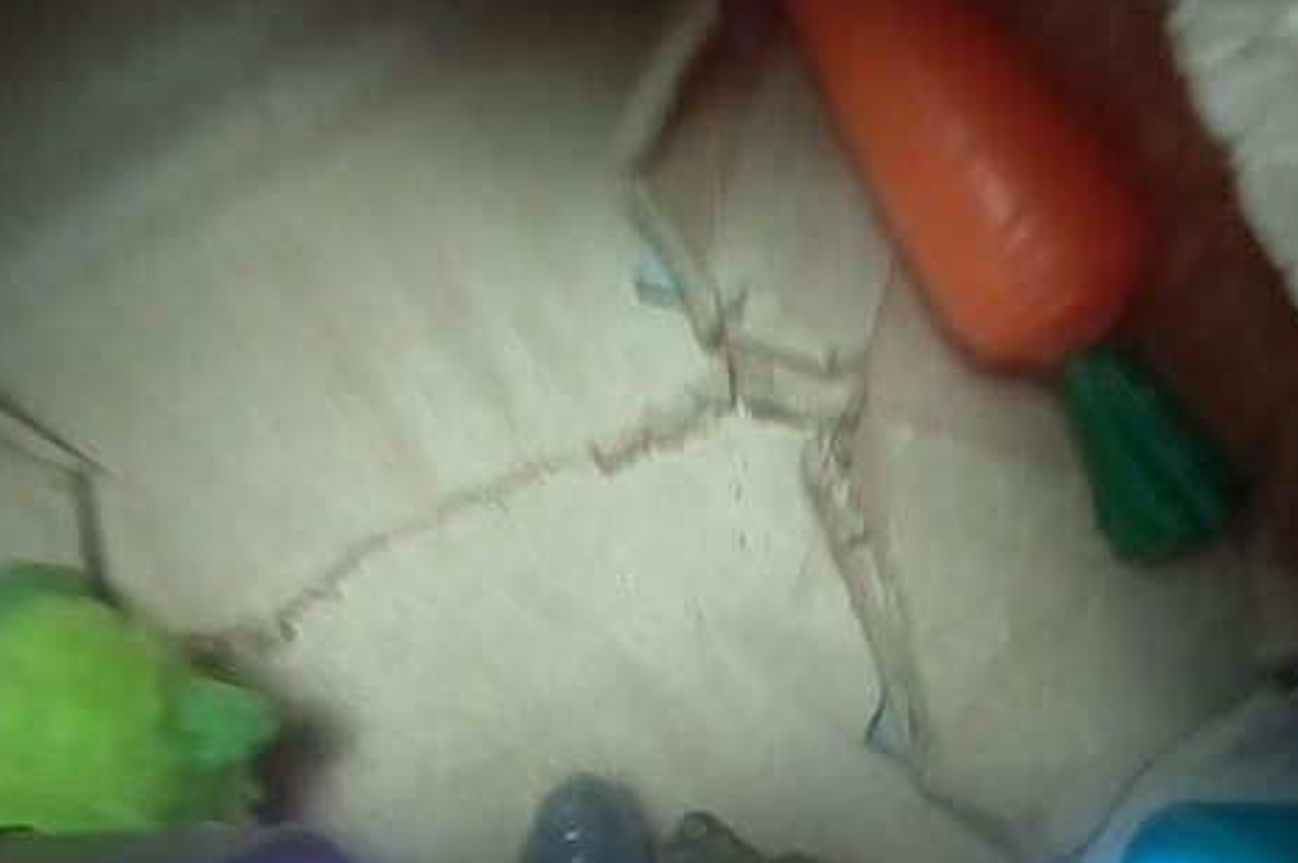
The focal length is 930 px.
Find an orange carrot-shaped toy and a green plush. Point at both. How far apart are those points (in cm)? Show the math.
Orange carrot-shaped toy: pixel (1010, 217), depth ≈ 12.2 cm
Green plush: pixel (68, 721), depth ≈ 10.4 cm
Difference across the image ≈ 13.2 cm
Depth difference = 12.2 - 10.4 = 1.8 cm
Total distance = √(difference across the image² + depth difference²) = √(13.2² + 1.8²) = 13.3 cm
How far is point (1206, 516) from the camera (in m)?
0.126
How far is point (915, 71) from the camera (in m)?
0.124
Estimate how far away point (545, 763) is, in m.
0.139
